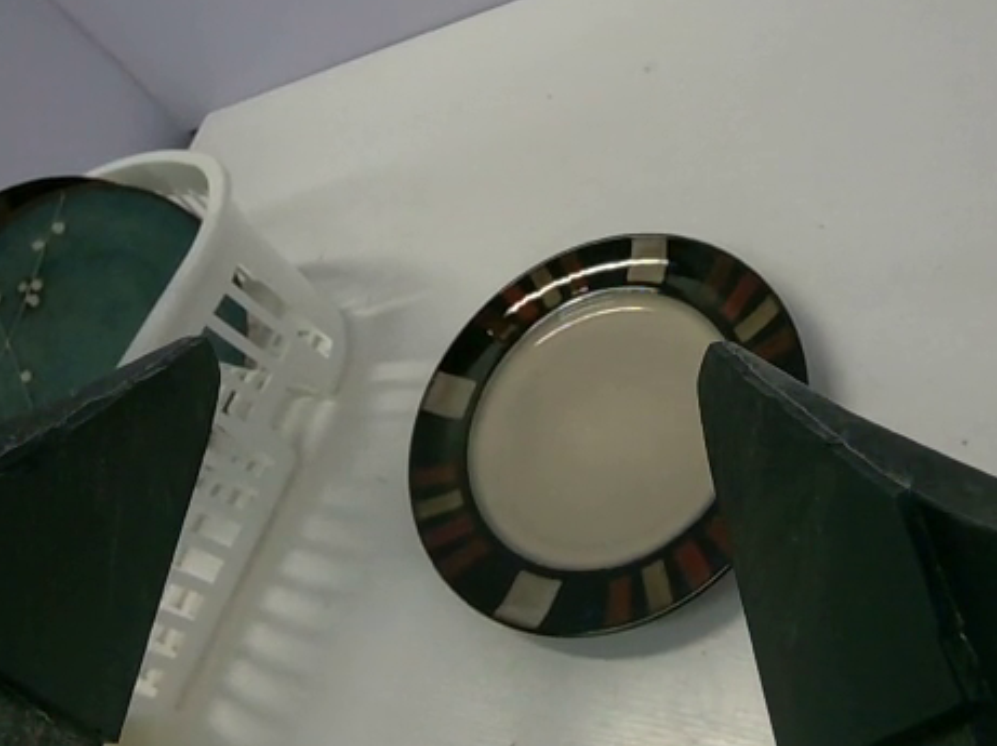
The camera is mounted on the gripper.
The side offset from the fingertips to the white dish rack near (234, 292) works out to 14.4 centimetres left.
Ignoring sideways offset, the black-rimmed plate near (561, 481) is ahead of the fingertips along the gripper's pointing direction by 11.3 centimetres.
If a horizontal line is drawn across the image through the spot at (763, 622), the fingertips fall above it.
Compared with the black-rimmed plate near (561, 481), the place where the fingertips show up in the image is higher.
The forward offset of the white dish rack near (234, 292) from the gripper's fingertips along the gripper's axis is 22.1 centimetres.
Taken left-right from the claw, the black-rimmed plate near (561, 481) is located 4.4 centimetres right.
